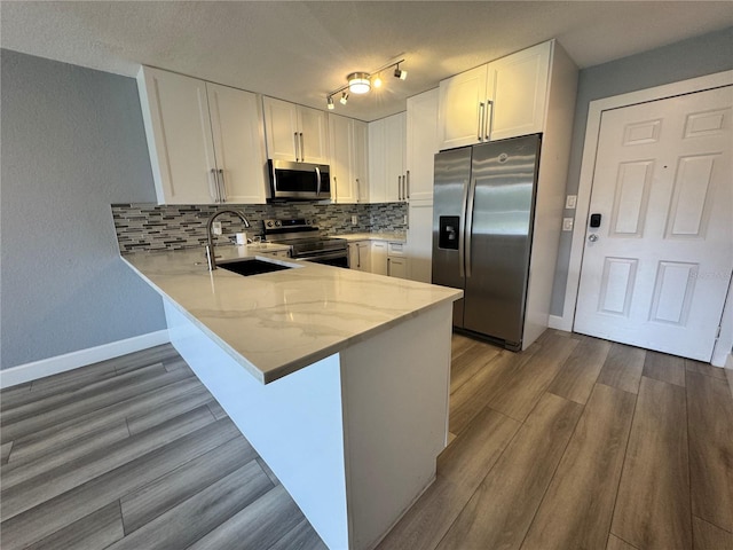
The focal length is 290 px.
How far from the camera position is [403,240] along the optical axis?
137 inches

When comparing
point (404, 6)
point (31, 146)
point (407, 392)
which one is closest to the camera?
point (407, 392)

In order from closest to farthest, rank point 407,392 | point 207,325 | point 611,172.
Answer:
1. point 207,325
2. point 407,392
3. point 611,172

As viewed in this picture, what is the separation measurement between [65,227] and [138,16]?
5.43 ft

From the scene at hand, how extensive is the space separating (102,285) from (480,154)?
11.2 ft

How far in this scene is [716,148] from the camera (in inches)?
81.7

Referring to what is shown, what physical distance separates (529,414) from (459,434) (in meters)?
0.50

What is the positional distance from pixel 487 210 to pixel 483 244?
0.97 feet

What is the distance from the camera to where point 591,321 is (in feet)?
9.07

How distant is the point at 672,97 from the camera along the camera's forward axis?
86.2 inches

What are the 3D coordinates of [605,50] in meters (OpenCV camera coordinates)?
(1.82, -1.71, 2.22)

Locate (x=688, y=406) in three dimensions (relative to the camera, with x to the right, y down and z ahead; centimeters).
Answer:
(201, 82, 181)

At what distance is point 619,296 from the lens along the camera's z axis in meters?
2.61

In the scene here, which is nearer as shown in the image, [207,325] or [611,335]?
[207,325]

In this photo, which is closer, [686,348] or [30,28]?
[30,28]

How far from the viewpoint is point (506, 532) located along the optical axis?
3.76ft

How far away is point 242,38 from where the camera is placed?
76.4 inches

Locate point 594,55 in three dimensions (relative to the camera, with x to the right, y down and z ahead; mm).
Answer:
(1795, -1723, 2289)

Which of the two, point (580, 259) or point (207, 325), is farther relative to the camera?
point (580, 259)

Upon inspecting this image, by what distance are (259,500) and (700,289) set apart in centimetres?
331

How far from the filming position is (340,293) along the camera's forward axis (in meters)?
1.25

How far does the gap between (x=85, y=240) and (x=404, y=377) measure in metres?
2.84

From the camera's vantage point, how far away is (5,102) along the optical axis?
2.01 m
